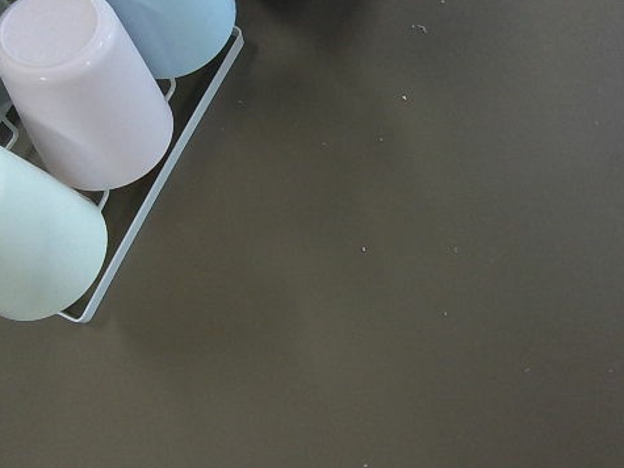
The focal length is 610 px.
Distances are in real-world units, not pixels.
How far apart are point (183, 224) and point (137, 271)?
44 millimetres

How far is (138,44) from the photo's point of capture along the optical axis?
0.311m

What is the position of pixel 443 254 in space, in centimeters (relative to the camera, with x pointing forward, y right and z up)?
(40.5, 8.6, -1.3)

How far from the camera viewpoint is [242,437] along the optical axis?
1.252ft

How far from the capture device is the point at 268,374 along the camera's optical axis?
390mm

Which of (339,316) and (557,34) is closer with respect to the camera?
(339,316)

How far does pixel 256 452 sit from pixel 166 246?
0.144 m

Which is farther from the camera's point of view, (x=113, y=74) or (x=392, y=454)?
(x=392, y=454)

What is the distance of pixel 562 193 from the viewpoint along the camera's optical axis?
41.3 centimetres

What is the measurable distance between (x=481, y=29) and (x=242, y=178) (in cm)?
20.2

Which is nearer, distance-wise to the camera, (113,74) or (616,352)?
(113,74)

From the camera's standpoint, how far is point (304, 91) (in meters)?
0.429

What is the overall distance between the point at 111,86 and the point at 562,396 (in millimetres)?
319

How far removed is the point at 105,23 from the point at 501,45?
285 mm

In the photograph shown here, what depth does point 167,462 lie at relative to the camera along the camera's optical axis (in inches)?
14.92

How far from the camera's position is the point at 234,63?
0.434m

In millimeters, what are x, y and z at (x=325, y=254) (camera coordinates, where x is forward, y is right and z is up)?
(405, 9, -13)

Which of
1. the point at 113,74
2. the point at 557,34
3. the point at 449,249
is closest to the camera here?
the point at 113,74

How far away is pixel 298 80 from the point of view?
0.431 meters

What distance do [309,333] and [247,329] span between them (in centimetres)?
4.0

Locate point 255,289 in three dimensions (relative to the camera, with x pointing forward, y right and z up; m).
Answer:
(0.401, -0.037, -0.037)

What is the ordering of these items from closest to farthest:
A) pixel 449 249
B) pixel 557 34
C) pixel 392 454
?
pixel 392 454, pixel 449 249, pixel 557 34

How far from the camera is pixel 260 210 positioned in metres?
0.412
